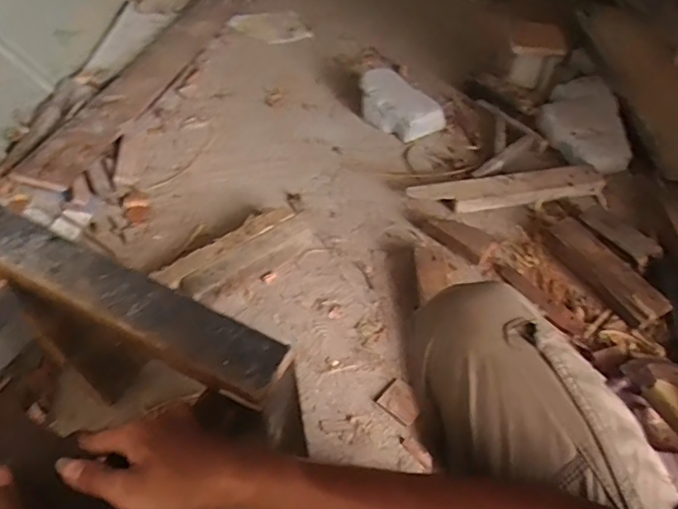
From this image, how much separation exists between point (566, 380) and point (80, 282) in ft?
1.38

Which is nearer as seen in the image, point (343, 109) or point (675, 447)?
point (675, 447)

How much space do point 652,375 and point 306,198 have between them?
27.55 inches

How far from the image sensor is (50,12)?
1.33 m

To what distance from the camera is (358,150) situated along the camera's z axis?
4.075ft

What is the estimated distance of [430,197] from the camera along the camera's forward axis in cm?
113.2

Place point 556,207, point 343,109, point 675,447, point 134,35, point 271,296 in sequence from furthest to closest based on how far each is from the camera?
point 134,35, point 343,109, point 556,207, point 271,296, point 675,447

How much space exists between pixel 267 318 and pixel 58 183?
50.8 centimetres

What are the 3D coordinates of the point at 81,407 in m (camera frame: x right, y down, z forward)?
(-0.381, 0.227, 0.823)

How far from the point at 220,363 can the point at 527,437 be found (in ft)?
0.82

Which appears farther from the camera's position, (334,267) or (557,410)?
(334,267)

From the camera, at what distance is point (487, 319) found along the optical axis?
1.388 ft

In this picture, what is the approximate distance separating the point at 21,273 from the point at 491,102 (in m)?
1.08

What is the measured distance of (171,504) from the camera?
37.1cm

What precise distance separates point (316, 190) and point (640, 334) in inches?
26.05

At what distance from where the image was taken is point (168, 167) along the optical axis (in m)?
1.18

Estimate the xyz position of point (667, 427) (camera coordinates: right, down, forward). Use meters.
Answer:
(0.478, 0.251, 0.808)

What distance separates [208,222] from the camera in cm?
110.7

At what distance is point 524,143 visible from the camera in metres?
1.20

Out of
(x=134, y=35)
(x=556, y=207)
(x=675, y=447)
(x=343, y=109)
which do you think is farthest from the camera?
(x=134, y=35)

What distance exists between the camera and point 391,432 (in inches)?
32.63

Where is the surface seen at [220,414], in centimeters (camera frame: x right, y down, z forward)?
(-10.3, 13.9, 48.4)

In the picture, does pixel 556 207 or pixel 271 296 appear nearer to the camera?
pixel 271 296
